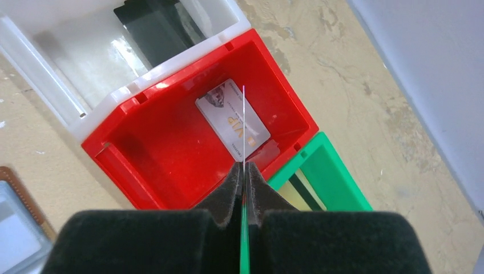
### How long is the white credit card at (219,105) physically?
~86 mm

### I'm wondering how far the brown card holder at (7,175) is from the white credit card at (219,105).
~200 mm

